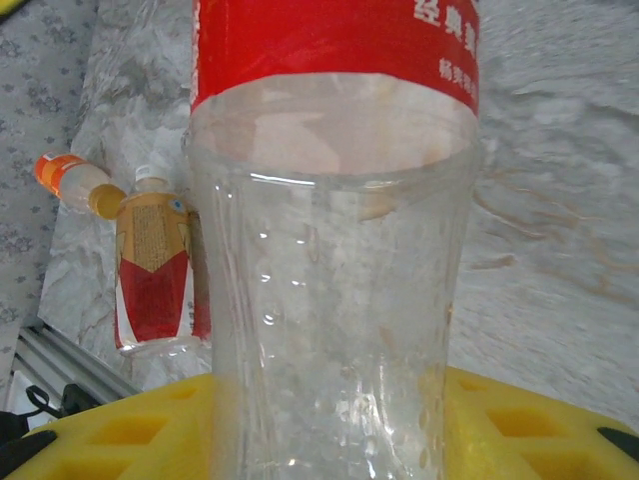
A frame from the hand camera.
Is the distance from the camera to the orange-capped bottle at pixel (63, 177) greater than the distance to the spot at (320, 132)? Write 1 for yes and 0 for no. 1
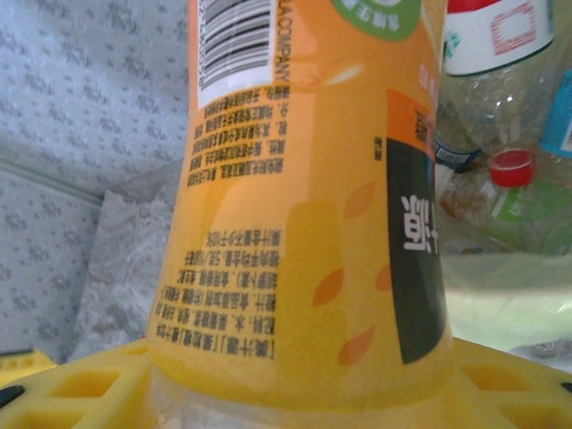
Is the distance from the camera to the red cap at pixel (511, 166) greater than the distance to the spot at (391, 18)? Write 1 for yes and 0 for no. 1
